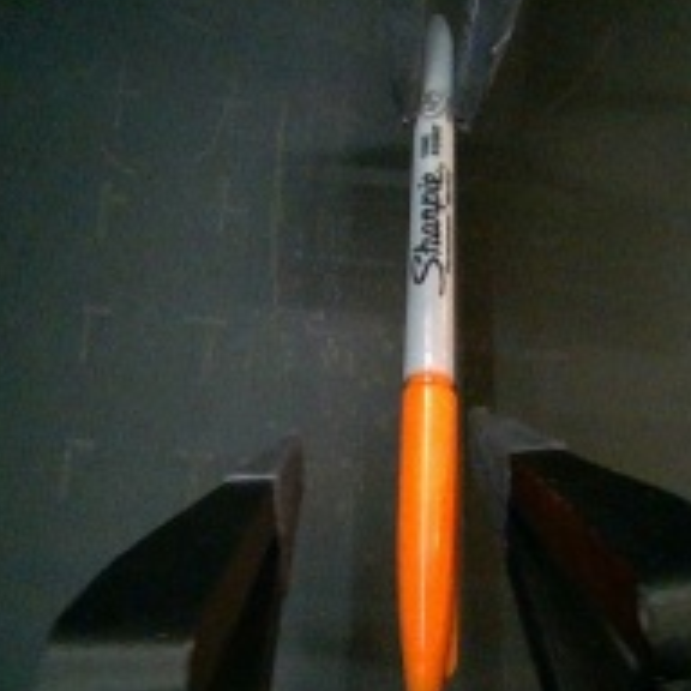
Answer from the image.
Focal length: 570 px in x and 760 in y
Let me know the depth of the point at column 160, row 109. 10 inches.
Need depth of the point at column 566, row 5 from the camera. Somewhere near 10 inches.
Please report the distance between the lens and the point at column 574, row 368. 9 inches or so.
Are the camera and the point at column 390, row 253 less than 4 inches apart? no
